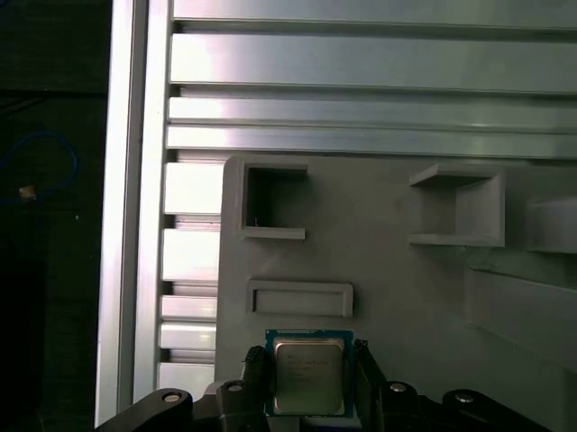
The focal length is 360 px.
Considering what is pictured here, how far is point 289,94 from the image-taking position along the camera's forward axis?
218mm

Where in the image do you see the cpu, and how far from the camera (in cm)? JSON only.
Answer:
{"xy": [308, 376], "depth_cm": 14.7}

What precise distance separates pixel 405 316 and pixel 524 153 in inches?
4.81

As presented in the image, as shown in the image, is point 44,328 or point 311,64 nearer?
point 311,64

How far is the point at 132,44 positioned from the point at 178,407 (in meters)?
0.208

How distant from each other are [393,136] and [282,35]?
9.2 cm

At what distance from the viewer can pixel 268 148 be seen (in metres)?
0.215

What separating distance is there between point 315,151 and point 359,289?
0.279 ft

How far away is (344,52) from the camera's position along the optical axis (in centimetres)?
21.6

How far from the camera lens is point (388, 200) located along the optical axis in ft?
0.676

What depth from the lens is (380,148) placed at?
0.701ft

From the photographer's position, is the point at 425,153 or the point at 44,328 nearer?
the point at 425,153

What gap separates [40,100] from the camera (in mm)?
956

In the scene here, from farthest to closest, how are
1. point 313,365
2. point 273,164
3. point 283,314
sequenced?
point 283,314 → point 273,164 → point 313,365

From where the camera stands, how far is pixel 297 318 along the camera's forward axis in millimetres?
203

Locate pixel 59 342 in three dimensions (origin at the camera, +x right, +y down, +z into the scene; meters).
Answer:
(-0.686, 0.365, 1.052)

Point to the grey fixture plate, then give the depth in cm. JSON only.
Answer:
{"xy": [406, 298], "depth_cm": 20.4}

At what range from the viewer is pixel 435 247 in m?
0.205

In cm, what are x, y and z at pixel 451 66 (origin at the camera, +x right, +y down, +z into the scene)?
(9.9, -9.4, 21.5)
